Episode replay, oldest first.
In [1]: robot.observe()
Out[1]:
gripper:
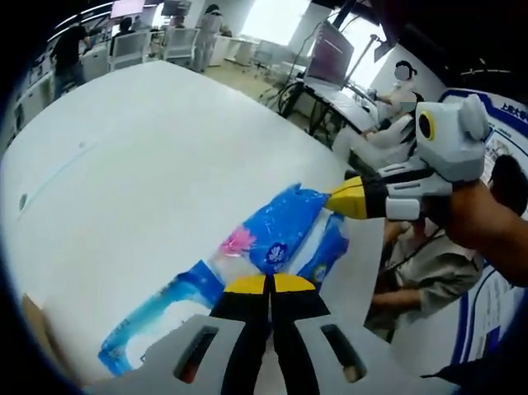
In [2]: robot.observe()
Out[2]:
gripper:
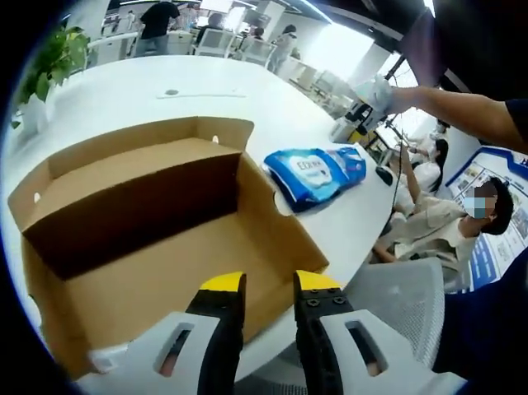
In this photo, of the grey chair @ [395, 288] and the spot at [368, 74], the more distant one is the spot at [368, 74].
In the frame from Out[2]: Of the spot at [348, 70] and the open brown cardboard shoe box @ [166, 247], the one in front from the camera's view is the open brown cardboard shoe box @ [166, 247].
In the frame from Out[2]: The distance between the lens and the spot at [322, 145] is 19.4 inches.
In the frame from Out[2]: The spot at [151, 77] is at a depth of 15.1 inches.
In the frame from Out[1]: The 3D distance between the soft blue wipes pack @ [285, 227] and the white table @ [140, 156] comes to 10.3 inches.
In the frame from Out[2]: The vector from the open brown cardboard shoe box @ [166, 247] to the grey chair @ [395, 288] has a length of 13.0 inches.
